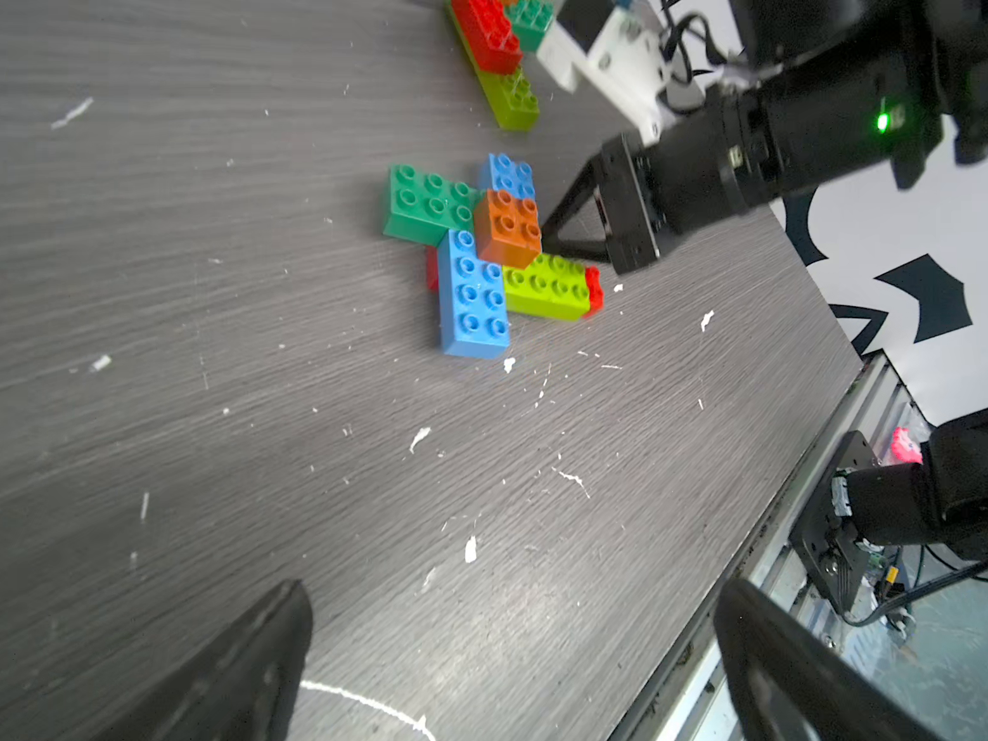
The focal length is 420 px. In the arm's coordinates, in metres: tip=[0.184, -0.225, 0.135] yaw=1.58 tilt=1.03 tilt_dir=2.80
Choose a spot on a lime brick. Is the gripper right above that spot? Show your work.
Lime brick: at (547, 289)
Where the gripper would land: (369, 601)
Offset right in the image: about 0.084 m
Offset up in the image: about 0.171 m
Image right, in the arm's axes = (cos(yaw), sin(yaw)) = (cos(1.58), sin(1.58)) = (-0.009, 1.000)
Image up, in the arm's axes = (-sin(yaw), cos(yaw)) = (-1.000, -0.009)
Move = offset right * image right + offset up * image up = 0.084 * (-0.009, 1.000) + 0.171 * (-1.000, -0.009) = (-0.172, 0.082) m
Target = tip + move = (0.184, -0.225) + (-0.172, 0.082) = (0.012, -0.143) m
Distance to move = sqrt((-0.172)^2 + 0.082^2) = 0.191 m
Lined up (within 0.02 m)? 0.191 >= 0.02, so no
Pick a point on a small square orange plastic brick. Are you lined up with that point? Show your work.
Small square orange plastic brick: at (504, 217)
Where the gripper would land: (369, 601)
Offset right in the image: about 0.040 m
Offset up in the image: about 0.191 m
Image right, in the arm's axes = (cos(yaw), sin(yaw)) = (cos(1.58), sin(1.58)) = (-0.009, 1.000)
Image up, in the arm's axes = (-sin(yaw), cos(yaw)) = (-1.000, -0.009)
Move = offset right * image right + offset up * image up = 0.040 * (-0.009, 1.000) + 0.191 * (-1.000, -0.009) = (-0.191, 0.038) m
Target = tip + move = (0.184, -0.225) + (-0.191, 0.038) = (-0.007, -0.187) m
Distance to move = sqrt((-0.191)^2 + 0.038^2) = 0.195 m
Lined up (within 0.02 m)? 0.195 >= 0.02, so no
